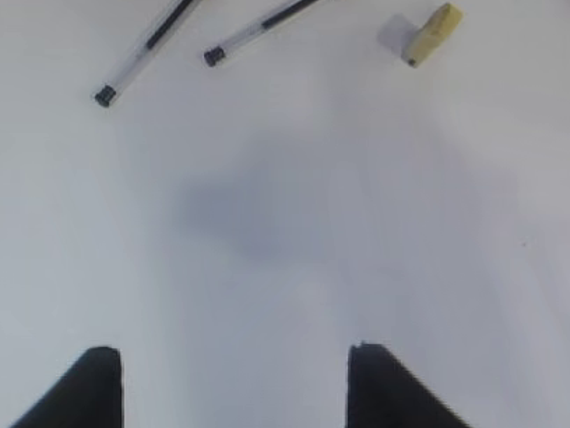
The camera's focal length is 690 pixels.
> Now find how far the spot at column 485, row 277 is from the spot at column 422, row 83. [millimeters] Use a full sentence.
The segment joining the spot at column 422, row 83 and the spot at column 485, row 277 has a length of 112 mm.
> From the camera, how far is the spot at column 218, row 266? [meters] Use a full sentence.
The z-distance from the camera to the spot at column 218, row 266 is 0.345 m.
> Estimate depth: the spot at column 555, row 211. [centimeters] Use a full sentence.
The depth of the spot at column 555, row 211 is 39.6 cm.
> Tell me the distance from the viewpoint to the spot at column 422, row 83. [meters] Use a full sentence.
The distance from the camera to the spot at column 422, row 83 is 0.394 m.
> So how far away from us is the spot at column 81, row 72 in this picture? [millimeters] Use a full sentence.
The z-distance from the camera to the spot at column 81, row 72 is 350 mm.
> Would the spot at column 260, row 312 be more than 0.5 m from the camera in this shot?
Nope
